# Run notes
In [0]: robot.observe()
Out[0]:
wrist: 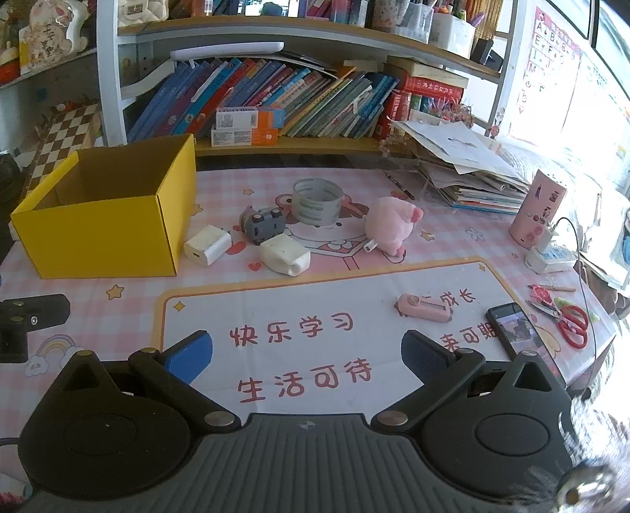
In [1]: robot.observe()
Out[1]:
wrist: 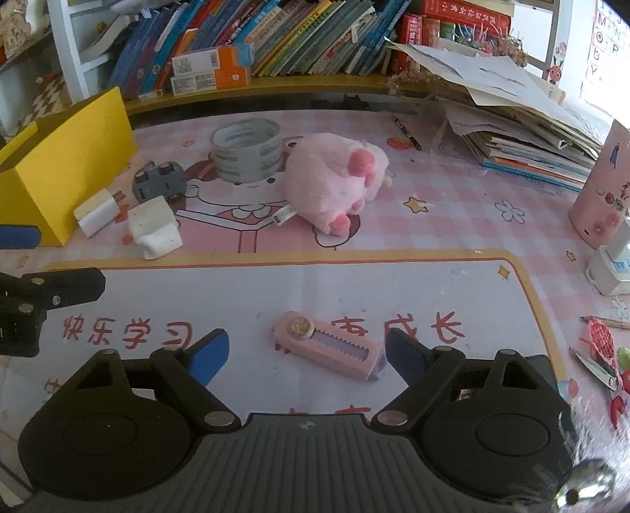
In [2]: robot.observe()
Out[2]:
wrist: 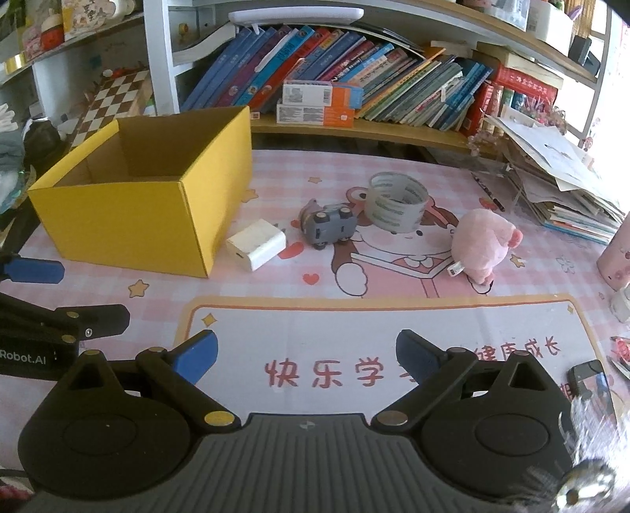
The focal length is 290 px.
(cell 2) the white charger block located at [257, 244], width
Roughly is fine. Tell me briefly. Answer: My estimate is 5 centimetres.
